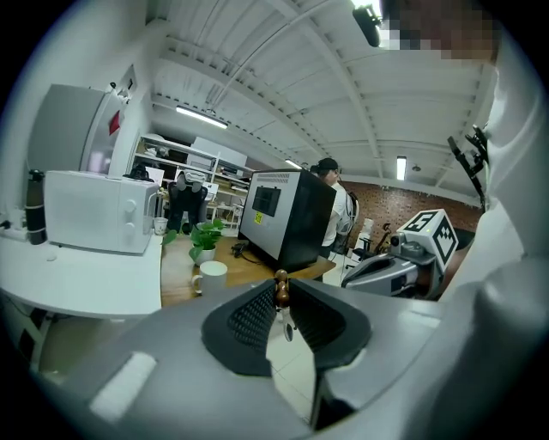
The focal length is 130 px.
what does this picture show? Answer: a gripper's view of an indoor workspace, with its dark jaws around a brown beaded object.
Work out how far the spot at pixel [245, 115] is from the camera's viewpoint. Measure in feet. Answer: 8
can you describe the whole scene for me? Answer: it's a wide fisheye view of a workshop or lab-like room with a white ceiling, a brick wall and shelves at the back. there's a white microwave on a white table at left, and a wooden surface with a plant, a mug and a big boxy machine in the middle. dark gripper jaws are in front, and a person in a cap stands in the background.
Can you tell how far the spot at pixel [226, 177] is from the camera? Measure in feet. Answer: 11
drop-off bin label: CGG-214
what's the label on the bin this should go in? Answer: CGG-214
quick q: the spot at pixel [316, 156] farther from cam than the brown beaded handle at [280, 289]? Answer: yes
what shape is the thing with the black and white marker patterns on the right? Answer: it's shaped like a cube.
